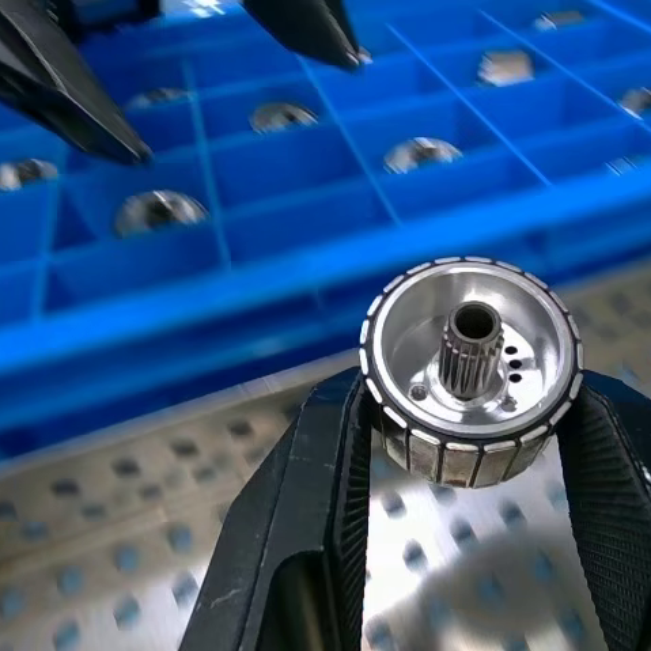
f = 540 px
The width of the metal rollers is 3.5 cm.
